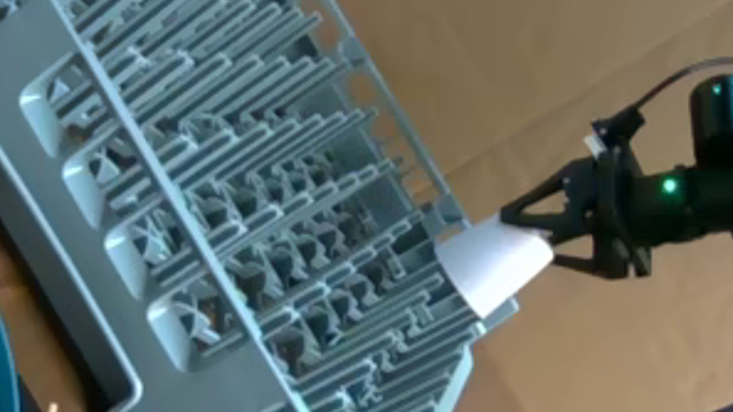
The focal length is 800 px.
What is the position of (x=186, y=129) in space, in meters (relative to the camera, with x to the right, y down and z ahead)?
(-0.132, -0.056, 0.589)

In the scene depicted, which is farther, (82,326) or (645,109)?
(645,109)

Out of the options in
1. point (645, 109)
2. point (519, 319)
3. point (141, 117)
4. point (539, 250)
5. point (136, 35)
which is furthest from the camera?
point (519, 319)

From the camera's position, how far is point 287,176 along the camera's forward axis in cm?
70.5

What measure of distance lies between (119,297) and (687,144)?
72.1 centimetres

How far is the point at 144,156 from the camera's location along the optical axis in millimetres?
368

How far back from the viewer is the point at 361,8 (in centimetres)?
97.3

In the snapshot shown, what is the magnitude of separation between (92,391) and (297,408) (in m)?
0.114

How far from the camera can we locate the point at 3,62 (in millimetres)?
379

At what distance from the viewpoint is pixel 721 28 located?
879 millimetres

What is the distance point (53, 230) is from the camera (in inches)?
15.13

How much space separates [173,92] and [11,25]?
174 mm

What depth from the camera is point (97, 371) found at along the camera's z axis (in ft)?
1.308

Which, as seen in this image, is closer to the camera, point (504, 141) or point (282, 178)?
point (282, 178)

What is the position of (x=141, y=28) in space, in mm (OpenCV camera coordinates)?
(-141, -111, 504)

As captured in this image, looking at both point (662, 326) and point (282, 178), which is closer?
point (282, 178)

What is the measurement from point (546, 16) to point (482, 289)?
1.282 feet

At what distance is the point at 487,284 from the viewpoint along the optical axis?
2.236ft

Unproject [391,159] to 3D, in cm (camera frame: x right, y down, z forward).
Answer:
(2.5, -4.7, 81.9)

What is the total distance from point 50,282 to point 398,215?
0.469 meters

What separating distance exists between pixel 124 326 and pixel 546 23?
0.685 m

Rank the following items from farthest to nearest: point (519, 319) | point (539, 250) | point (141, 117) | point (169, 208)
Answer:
point (519, 319) > point (539, 250) > point (141, 117) > point (169, 208)

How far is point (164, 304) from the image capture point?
15.05 inches
